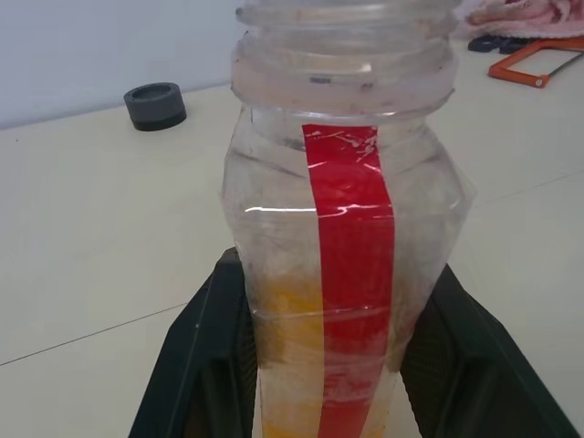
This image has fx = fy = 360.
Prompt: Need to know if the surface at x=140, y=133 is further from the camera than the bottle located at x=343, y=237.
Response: Yes.

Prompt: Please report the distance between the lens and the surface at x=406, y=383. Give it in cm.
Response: 7

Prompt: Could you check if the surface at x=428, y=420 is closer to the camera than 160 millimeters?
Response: Yes.

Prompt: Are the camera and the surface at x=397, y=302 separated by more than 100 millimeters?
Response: No.

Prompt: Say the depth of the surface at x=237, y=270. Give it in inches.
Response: 3

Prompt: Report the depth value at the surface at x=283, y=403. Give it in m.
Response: 0.07

